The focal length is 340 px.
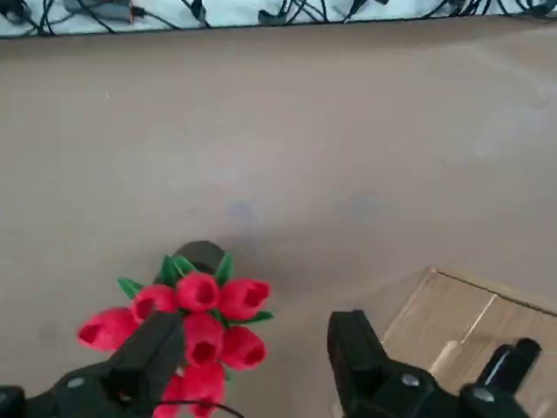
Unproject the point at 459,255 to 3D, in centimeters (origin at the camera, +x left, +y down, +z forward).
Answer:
(-34.8, 8.4, 65.5)

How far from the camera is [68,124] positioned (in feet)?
1.744

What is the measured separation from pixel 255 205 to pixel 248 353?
1.153ft

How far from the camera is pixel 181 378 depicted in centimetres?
25.5

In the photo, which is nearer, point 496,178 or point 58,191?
point 58,191

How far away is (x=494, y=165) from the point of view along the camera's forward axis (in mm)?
656

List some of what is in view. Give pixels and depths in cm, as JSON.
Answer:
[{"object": "tulip", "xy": [195, 322], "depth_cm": 25.6}, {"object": "vase", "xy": [202, 256], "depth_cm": 44.6}]

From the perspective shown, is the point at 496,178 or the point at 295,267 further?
the point at 496,178

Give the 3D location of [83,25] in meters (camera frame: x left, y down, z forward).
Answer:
(0.312, -0.295, 0.527)

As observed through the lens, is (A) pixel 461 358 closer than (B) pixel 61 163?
Yes

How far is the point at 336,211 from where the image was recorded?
0.610 metres

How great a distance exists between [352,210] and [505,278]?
0.357 metres

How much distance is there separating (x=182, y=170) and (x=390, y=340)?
477 millimetres

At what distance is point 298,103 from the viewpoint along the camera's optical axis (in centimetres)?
58.9

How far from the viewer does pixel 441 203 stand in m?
0.643

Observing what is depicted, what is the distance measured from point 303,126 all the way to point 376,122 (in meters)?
0.137

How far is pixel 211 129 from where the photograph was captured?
56.8 centimetres

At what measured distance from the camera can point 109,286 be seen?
55.3 centimetres
